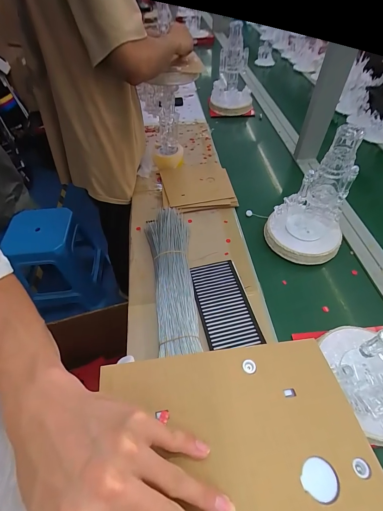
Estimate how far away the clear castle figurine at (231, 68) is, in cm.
116.1
